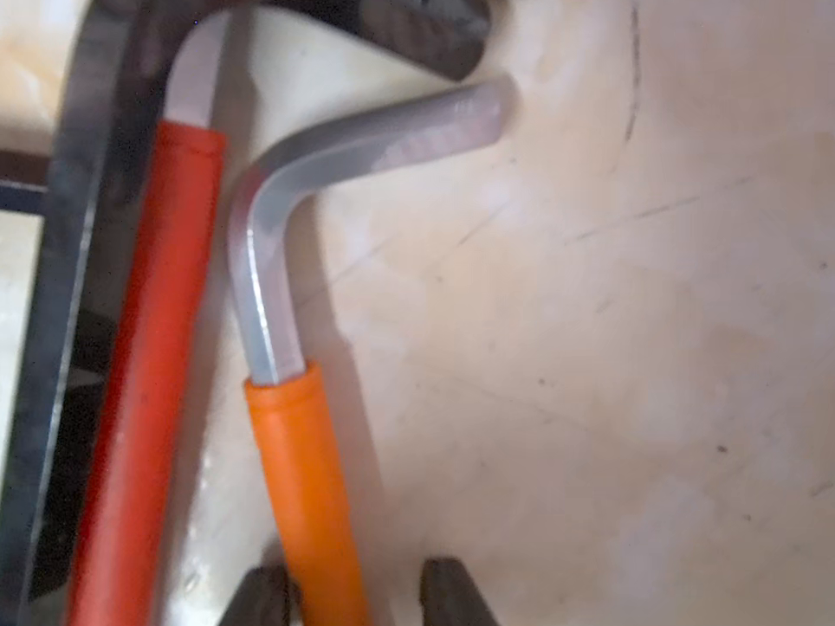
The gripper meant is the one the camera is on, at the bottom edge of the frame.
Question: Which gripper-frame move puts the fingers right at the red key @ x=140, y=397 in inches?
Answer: 1.3 inches left, 1.5 inches up and 0.1 inches forward, gripper frame.

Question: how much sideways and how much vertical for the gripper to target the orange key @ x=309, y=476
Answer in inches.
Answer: 0.4 inches left and 1.0 inches up to line up with the orange key @ x=309, y=476.

